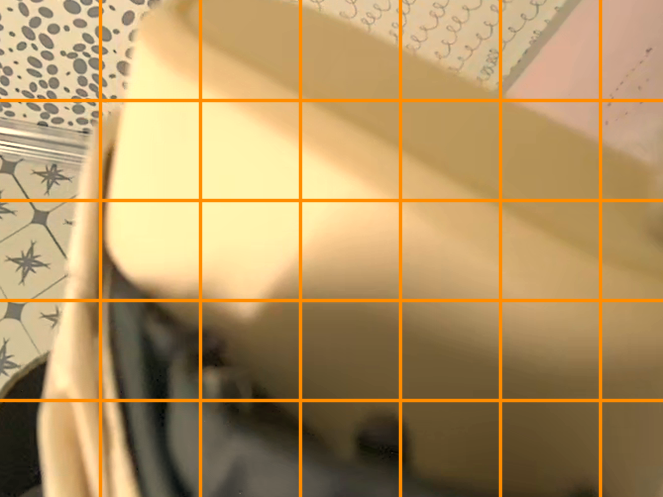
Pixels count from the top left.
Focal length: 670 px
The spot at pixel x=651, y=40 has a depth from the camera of 50.0cm.
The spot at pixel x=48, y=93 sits 75.8cm from the camera.
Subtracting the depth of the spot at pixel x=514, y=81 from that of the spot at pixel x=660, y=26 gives -20.9cm.
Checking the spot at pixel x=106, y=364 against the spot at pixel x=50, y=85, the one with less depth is the spot at pixel x=106, y=364.
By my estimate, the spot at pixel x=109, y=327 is 7.8cm from the camera.
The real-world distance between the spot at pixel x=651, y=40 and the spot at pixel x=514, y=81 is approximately 20.5cm.
